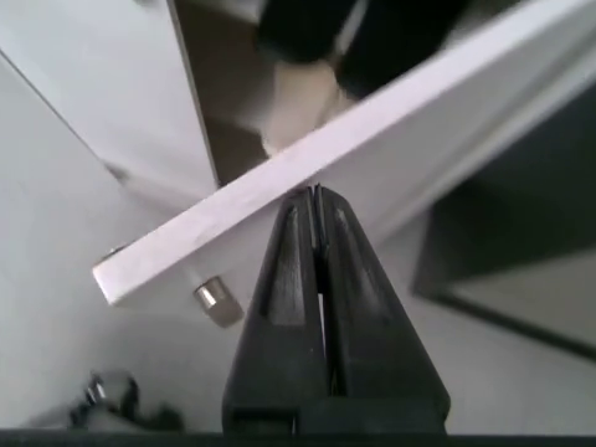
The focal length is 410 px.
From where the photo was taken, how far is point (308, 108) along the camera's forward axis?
0.617 m

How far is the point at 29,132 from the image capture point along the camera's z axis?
976 millimetres

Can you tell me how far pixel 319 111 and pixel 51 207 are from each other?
28.05 inches

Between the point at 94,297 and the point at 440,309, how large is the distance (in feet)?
2.634

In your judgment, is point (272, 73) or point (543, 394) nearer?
point (272, 73)

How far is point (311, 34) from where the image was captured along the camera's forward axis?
39.4 centimetres

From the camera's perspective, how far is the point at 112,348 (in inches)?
35.38

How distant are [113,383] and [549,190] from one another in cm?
87.0

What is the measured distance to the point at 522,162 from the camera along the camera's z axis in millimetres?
662

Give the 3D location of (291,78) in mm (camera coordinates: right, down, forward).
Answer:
(-12, -221, 615)

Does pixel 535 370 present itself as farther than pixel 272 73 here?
Yes

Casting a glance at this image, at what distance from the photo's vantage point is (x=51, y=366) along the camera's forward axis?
88.4cm

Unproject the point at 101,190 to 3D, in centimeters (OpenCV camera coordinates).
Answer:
(-47.4, -7.9, 95.3)

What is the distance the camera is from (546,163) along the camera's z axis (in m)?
0.593

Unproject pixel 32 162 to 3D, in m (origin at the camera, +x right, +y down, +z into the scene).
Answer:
(-0.650, -0.151, 0.960)

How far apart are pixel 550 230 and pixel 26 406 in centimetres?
106.0

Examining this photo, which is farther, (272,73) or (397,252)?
(397,252)

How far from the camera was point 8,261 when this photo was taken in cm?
91.3

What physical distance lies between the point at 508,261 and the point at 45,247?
3.140 ft

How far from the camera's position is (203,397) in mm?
891

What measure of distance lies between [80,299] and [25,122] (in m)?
0.472
